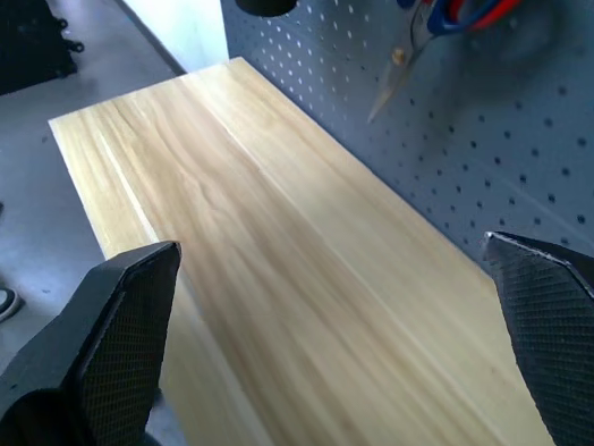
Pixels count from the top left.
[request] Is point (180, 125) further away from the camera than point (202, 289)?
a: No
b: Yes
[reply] b
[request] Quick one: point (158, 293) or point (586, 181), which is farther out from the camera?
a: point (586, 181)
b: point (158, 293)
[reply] a
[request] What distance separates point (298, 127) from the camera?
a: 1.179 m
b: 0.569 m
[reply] b
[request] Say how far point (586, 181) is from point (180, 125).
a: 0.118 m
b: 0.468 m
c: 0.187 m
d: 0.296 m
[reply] b
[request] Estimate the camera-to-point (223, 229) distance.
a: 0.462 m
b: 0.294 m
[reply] a
